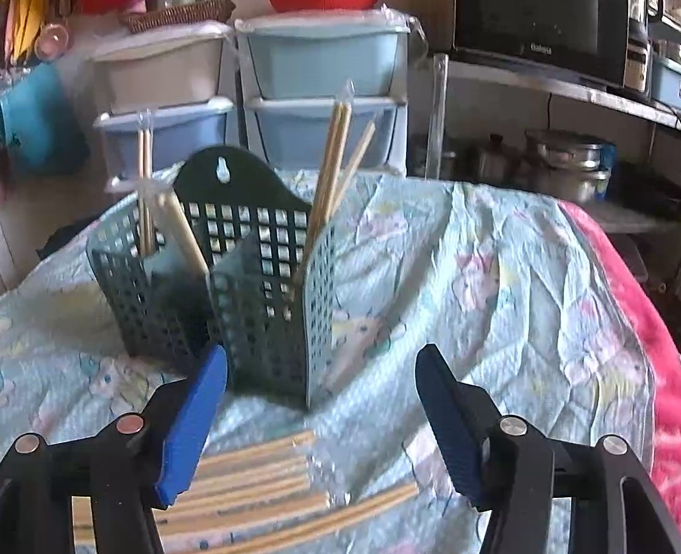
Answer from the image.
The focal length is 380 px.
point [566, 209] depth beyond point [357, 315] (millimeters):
212
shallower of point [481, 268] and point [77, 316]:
point [77, 316]
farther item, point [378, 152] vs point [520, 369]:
point [378, 152]
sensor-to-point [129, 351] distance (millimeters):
283
